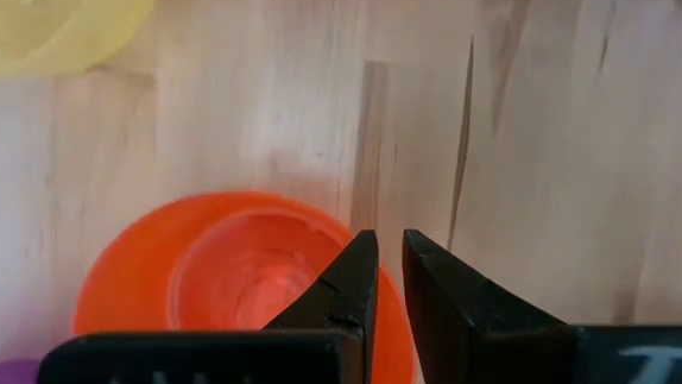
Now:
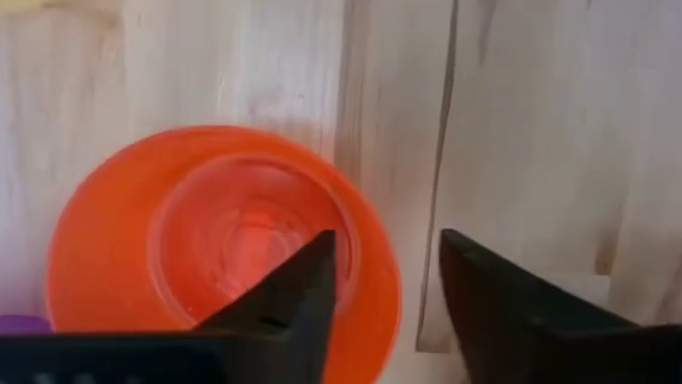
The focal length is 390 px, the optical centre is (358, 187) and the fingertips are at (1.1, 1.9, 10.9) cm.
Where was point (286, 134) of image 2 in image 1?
[304, 191]
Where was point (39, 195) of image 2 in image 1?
[68, 247]
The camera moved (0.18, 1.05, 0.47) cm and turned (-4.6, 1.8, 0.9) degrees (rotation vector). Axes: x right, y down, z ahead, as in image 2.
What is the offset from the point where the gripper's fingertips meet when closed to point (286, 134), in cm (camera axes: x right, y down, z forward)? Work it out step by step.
Match in image 1: (304, 191)
Lens distortion: small
Corrected for the turn = (304, 191) rotated by (4.6, -1.8, -0.9) degrees = (291, 161)
Parallax in y = 161 - 134 = 27 px
Pixels from centre = 161 - 187 = -26 px
Depth = (focal length * move down - pixels from centre * move ahead) / parallax = (390 * 1.05 - (-26) * 0.47) / 27 = (409.5 - (-12.22)) / 27 = 421.72 / 27 = 15.6 cm
Right of the camera = (x - centre x) * depth / focal length = (286 - 358) * 15.6 / 390 = -2.9 cm
Down from the camera = (y - centre y) * depth / focal length = (134 - 187) * 15.6 / 390 = -2.1 cm
Offset = (right, down, depth) - fingertips = (-2.9, -2.1, 15.6) - (1.1, 1.9, 10.9) = (-4.0, -4.0, 4.7) cm
Is that point where the fingertips would close? no
